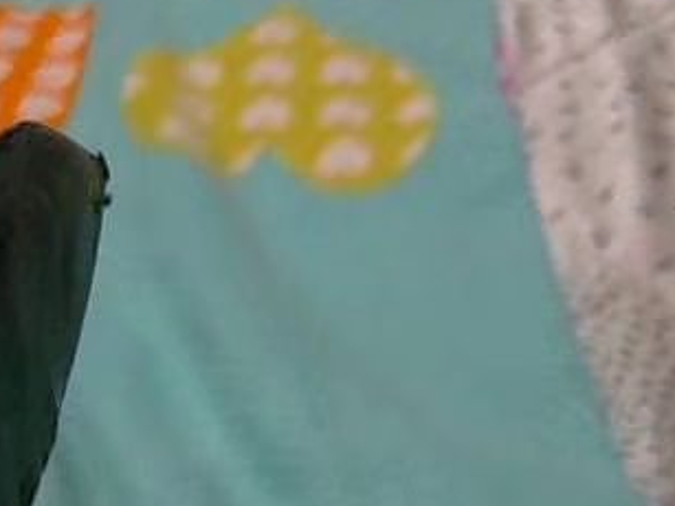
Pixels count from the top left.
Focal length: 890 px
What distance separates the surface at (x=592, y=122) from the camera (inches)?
Estimated at 13.3 in.
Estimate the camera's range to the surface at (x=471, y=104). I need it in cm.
The depth is 34.2 cm.
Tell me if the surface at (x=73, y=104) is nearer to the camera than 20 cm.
No.
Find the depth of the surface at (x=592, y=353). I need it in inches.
It's roughly 10.4 in from the lens.
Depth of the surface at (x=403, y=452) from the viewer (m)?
I'd say 0.237 m.
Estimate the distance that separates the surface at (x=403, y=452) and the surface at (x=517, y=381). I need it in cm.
I get 4.0 cm.
